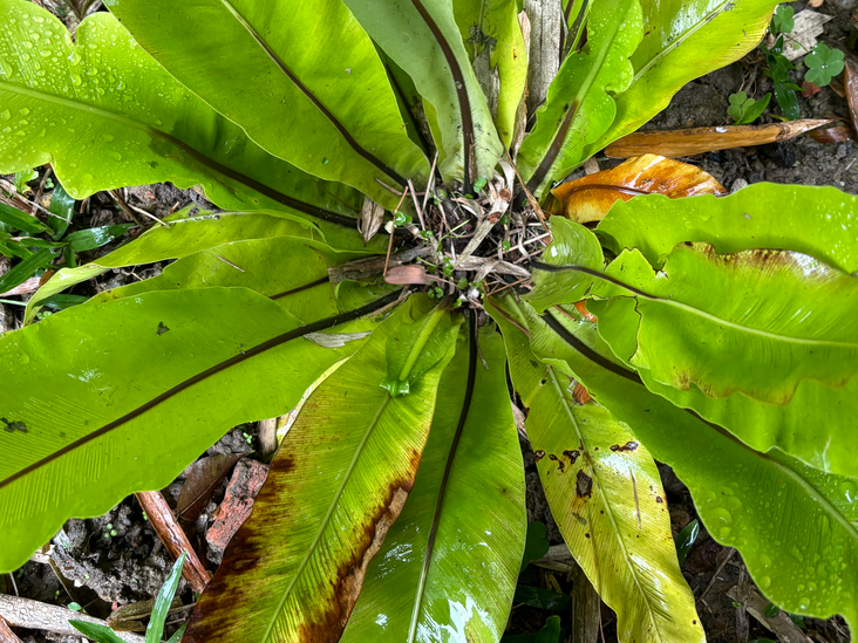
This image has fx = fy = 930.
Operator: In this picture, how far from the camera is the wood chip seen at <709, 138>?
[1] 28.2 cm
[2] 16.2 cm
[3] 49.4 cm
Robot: [3]
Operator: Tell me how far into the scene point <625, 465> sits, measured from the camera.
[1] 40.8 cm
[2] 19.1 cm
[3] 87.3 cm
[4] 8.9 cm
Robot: [1]
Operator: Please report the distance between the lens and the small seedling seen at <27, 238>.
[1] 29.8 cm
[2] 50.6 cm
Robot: [2]
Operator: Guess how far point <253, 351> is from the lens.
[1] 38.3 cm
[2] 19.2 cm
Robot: [1]
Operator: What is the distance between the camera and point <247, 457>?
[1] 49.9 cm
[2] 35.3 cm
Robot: [1]
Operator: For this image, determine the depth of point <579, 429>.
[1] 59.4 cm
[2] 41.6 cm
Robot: [2]
